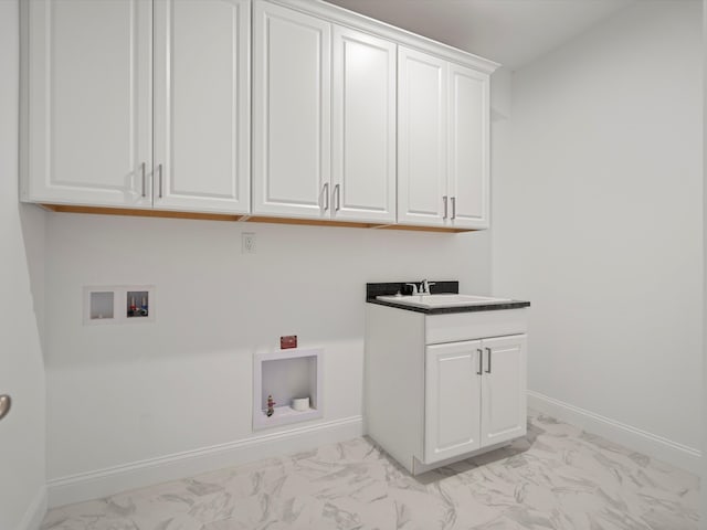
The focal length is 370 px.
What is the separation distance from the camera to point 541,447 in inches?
91.0

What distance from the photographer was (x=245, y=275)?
2.14 m

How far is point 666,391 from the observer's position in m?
2.18

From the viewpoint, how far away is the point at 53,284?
1731 mm

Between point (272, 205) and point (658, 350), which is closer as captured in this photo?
point (272, 205)

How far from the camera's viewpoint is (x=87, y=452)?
1796 millimetres

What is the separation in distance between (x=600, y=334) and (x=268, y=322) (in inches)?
87.3

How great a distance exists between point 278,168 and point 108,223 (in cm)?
89

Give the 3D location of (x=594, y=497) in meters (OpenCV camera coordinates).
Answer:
(1.18, 1.13, 1.80)

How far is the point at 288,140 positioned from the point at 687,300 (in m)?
2.38

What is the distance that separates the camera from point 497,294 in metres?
3.15

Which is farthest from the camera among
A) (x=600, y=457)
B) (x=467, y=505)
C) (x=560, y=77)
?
(x=560, y=77)

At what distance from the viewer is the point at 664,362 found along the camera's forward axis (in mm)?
2191

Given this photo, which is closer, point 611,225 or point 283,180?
point 283,180

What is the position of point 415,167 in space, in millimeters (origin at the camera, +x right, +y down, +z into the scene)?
(379, -593, 2244)

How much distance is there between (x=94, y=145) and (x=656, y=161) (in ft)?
9.74

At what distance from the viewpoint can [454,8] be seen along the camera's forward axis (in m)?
2.34

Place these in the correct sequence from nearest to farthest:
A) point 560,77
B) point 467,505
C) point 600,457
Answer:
point 467,505
point 600,457
point 560,77

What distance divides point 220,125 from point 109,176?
522 mm

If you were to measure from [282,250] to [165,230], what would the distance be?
0.64 metres

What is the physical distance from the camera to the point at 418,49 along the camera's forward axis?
224 centimetres

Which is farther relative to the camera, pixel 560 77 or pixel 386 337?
pixel 560 77

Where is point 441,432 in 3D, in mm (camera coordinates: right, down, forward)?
(468, 891, 1969)
